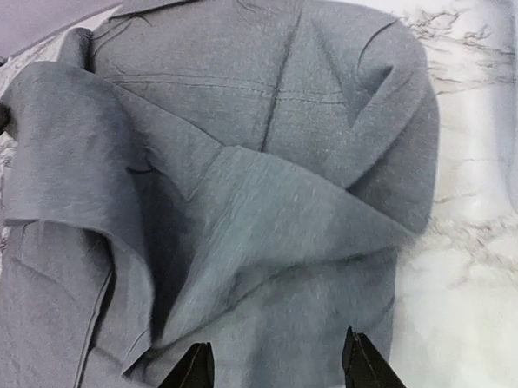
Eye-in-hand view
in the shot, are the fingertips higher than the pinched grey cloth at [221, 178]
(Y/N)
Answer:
N.
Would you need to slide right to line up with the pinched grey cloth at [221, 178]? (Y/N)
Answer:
N
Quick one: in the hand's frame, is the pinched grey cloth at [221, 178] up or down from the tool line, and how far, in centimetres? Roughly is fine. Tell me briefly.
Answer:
The gripper should go 3 cm up.
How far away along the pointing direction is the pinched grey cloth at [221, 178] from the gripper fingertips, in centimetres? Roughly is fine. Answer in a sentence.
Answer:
Along where the gripper points, the separation between its tips and the pinched grey cloth at [221, 178] is 10 cm.
